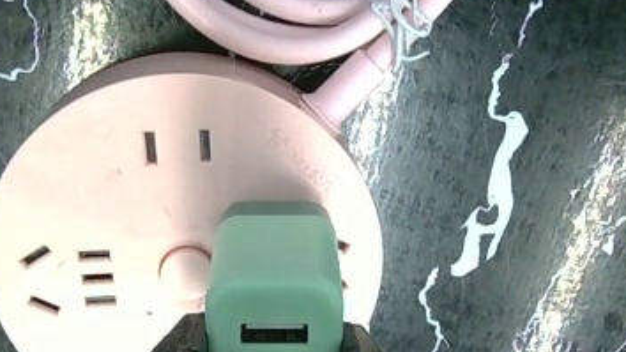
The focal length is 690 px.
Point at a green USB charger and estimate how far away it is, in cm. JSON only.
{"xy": [274, 296], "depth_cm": 12.4}
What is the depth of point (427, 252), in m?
0.210
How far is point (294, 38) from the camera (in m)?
0.168
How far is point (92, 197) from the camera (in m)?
0.163
